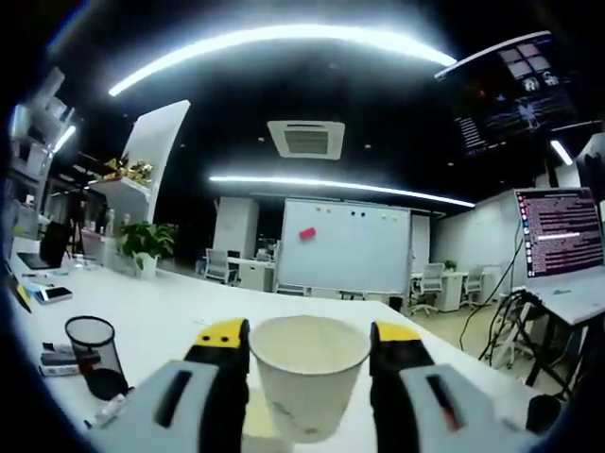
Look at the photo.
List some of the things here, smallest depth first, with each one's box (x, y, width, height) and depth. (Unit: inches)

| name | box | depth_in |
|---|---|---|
| potted green plant | [118, 221, 56, 57] | 28.9 |
| whiteboard | [276, 199, 135, 95] | 51.3 |
| red whiteboard eraser | [299, 227, 18, 13] | 52.2 |
| white office chair | [460, 266, 24, 42] | 118.6 |
| white office chair | [410, 263, 34, 53] | 121.7 |
| white office chair | [204, 249, 33, 36] | 124.4 |
| potted green plant | [444, 260, 14, 12] | 136.0 |

